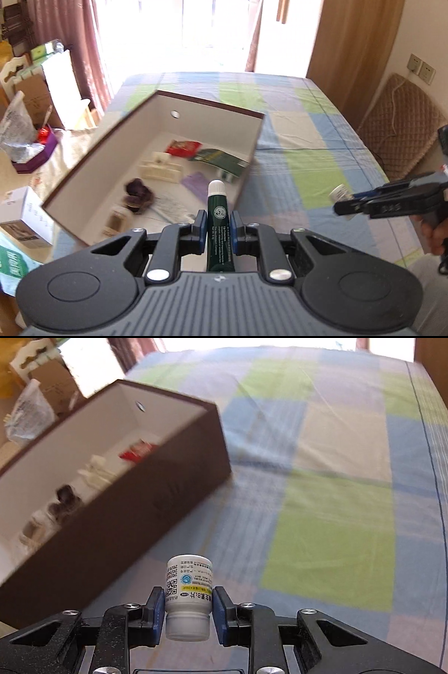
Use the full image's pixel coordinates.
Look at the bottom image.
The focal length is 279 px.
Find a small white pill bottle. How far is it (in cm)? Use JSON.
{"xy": [188, 597], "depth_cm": 13.0}
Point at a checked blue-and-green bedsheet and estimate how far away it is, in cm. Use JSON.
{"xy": [331, 507], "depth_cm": 31.3}
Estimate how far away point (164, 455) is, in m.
0.285
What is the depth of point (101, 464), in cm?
41.6
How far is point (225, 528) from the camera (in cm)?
34.2
